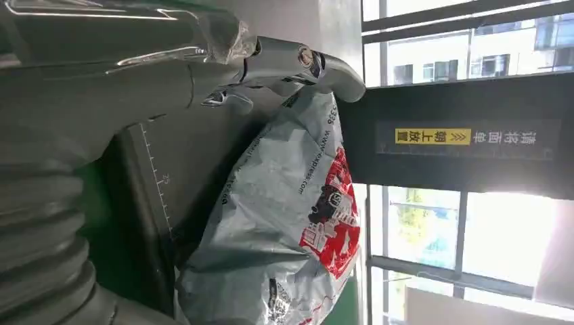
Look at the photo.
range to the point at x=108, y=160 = 18.7cm.
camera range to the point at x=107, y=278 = 20.2cm.
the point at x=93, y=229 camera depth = 19.1cm.
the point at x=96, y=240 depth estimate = 19.4cm.
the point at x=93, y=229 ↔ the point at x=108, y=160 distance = 4.8cm.
